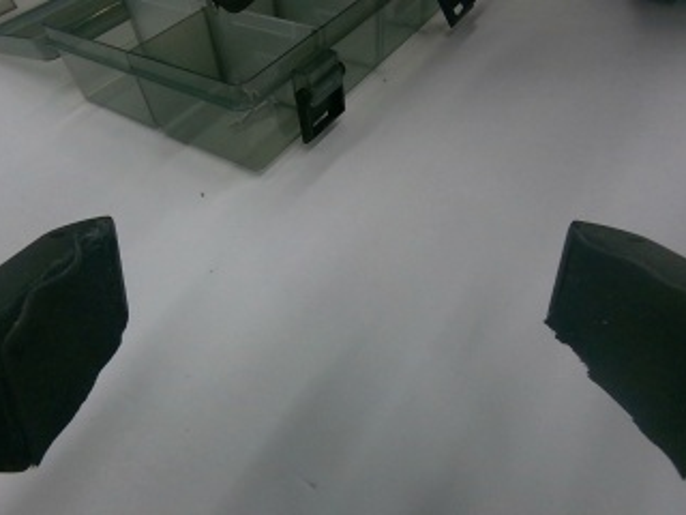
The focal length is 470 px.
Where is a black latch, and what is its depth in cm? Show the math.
Location: (318, 76)
Opposite edges: (319, 54), (319, 134)
Size in the image = 134 - 54 = 80 px
Real size: about 3.2 cm
Depth = focal length * real size / size in the image = 470 * 3.2 / 80 = 18.8 cm
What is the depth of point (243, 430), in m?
0.129
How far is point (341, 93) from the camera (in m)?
0.200
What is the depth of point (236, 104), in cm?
16.7
